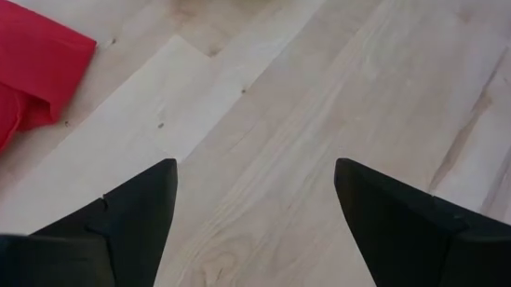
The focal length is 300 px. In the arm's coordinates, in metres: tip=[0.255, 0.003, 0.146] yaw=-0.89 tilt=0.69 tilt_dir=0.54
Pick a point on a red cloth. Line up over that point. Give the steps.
Red cloth: pixel (10, 60)
Spot straight below the gripper: (223, 204)
Offset right in the picture ≈ -0.172 m
Offset up in the picture ≈ 0.105 m
Picture right, in the arm's axes = (cos(yaw), sin(yaw)) = (cos(-0.89), sin(-0.89)) = (0.629, -0.777)
Picture up, in the arm's axes = (-sin(yaw), cos(yaw)) = (0.777, 0.629)
Move = offset right * picture right + offset up * picture up = -0.172 * (0.629, -0.777) + 0.105 * (0.777, 0.629) = (-0.027, 0.200) m
Target = tip + move = (0.255, 0.003) + (-0.027, 0.200) = (0.228, 0.203) m
Distance to move = sqrt((-0.027)^2 + 0.200^2) = 0.202 m
Already lined up (within 0.02 m)? 0.202 >= 0.02, so no
